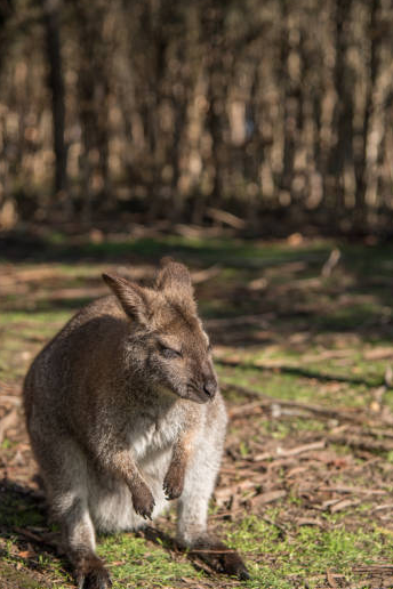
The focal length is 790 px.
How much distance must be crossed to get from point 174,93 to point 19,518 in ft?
30.7

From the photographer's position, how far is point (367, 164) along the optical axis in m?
11.0

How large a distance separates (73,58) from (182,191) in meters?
4.61

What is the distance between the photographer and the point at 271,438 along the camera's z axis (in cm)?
418

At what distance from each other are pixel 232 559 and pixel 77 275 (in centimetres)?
601

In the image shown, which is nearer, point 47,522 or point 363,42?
point 47,522

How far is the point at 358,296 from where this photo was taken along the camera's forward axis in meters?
7.39

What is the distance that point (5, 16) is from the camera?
1039 cm

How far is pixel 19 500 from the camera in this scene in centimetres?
350

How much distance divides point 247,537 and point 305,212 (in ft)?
33.1

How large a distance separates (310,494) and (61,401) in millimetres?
1259

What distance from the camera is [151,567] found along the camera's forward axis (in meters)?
2.95

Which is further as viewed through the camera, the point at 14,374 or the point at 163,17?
the point at 163,17

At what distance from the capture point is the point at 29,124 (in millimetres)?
17677

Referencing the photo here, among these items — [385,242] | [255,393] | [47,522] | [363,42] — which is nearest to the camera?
[47,522]

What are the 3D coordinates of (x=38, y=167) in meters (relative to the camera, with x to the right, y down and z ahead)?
(-3.77, -3.04, 18.82)

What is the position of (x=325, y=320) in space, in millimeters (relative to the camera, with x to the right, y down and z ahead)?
(1076, 215, 6598)

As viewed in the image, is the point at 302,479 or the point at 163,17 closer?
the point at 302,479

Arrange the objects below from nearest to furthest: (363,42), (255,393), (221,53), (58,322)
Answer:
(255,393)
(58,322)
(221,53)
(363,42)

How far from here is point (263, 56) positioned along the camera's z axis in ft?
52.1

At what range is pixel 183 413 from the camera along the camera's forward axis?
2.86 metres

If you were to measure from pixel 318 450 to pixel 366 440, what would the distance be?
0.26 metres

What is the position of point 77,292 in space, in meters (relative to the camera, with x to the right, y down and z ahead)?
(-1.18, -0.02, 7.76)
